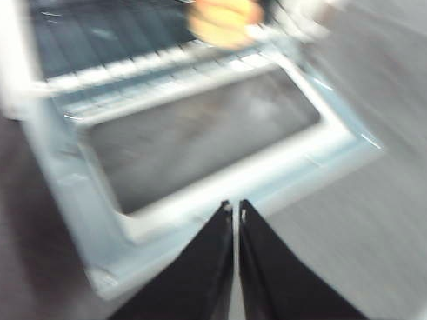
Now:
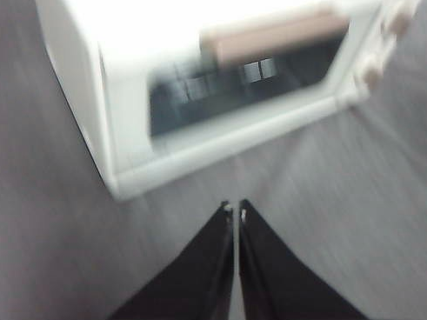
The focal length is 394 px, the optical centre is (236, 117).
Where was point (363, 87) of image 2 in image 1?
[317, 21]
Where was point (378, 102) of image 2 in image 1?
[329, 42]
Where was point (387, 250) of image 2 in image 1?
[327, 195]
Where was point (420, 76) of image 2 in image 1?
[374, 18]
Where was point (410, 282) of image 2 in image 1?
[348, 227]
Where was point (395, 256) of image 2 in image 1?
[335, 200]
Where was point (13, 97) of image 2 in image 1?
out of view
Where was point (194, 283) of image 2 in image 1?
on the gripper
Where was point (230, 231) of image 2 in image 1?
on the gripper
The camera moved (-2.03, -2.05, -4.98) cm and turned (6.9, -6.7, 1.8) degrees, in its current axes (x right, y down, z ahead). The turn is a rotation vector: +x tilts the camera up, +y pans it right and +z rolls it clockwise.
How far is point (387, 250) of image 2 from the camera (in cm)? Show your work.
In image 1: (327, 195)
Lens distortion: small
Without the rotation = (327, 195) rotated by (-6.9, 6.7, -1.8) degrees = (384, 246)
Disparity in y = 246 - 250 = -4 px, too small to triangulate
Estimated depth: about 42.2 cm
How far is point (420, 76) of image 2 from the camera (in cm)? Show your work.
In image 1: (374, 18)
Lens distortion: small
Without the rotation = (374, 18) rotated by (-6.9, 6.7, -1.8) degrees = (422, 59)
Disparity in y = 59 - 76 = -17 px
Pixels from centre = 59 - 117 = -58 px
Depth = (focal length * move down - pixels from centre * move ahead) / disparity = (394 * (-2.05) - (-58) * (-4.98)) / (-17) = (-807.7 - 288.84) / (-17) = -1096.54 / (-17) = 64.5 cm
